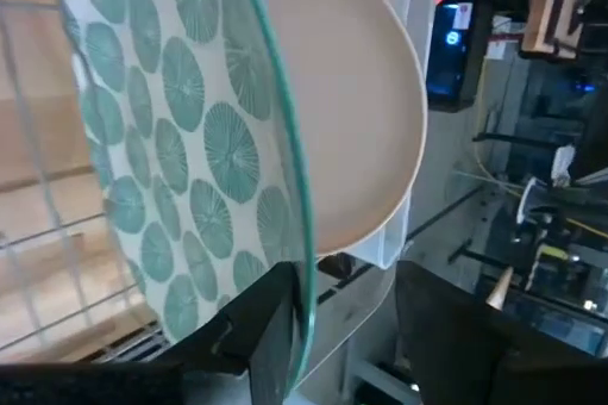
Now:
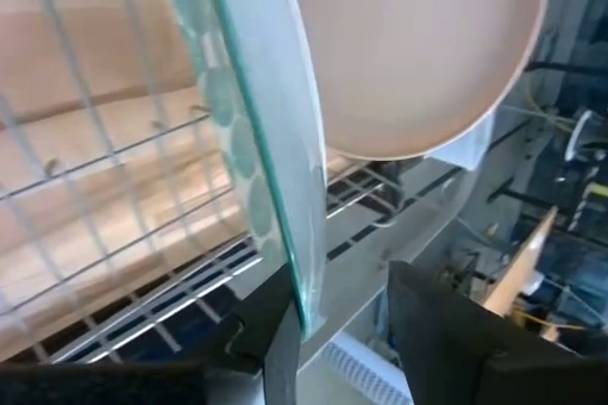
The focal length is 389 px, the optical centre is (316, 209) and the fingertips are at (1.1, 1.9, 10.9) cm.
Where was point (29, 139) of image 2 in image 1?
out of view
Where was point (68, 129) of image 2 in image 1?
[17, 203]
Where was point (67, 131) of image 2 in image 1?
[15, 205]
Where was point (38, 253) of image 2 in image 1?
out of view
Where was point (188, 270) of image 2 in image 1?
[127, 344]
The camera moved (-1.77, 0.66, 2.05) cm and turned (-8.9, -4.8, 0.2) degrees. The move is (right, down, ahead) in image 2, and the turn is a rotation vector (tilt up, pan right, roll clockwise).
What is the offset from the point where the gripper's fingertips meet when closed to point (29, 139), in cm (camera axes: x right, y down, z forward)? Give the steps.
Same point in image 1: out of view, so can't triangulate
Depth by eye ≈ 20.2 cm
Right of the camera ≈ -15.2 cm
Down from the camera ≈ -3.7 cm
From the fingertips = (right, down, depth) - fingertips = (-15.2, -3.7, 20.2) - (1.1, 1.9, 10.9) = (-16.3, -5.6, 9.3) cm
Between the fingers? no
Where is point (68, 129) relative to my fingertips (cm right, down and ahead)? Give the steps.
Same point in image 1: (17, 203)
Lens distortion: small, but there's too little parallax to triangulate reliably
Depth by eye ≈ 21.4 cm
Right of the camera ≈ -13.8 cm
Down from the camera ≈ -4.5 cm
From the fingertips = (right, down, depth) - fingertips = (-13.8, -4.5, 21.4) - (1.1, 1.9, 10.9) = (-14.9, -6.4, 10.5) cm
Between the fingers? no
